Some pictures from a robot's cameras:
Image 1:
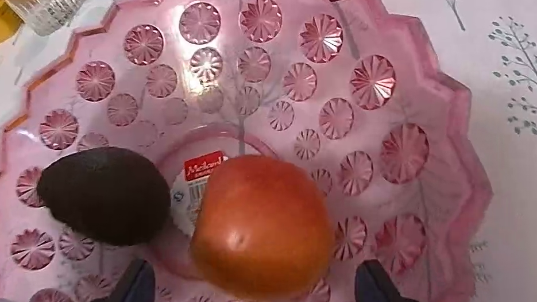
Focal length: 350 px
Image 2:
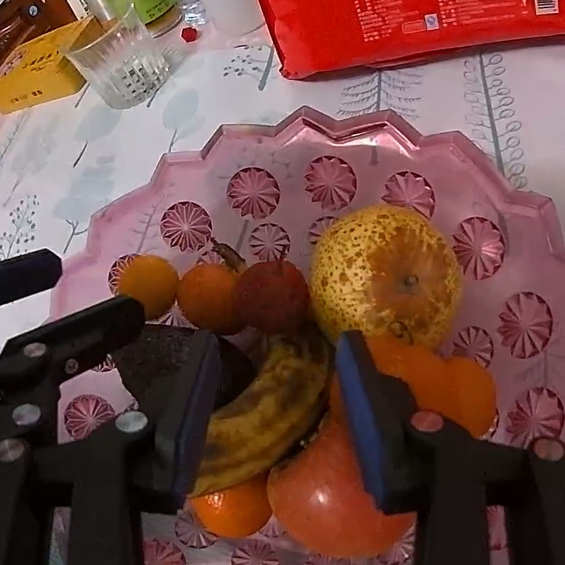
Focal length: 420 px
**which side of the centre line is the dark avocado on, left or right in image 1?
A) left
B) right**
A

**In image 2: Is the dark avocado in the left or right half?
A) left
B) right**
A

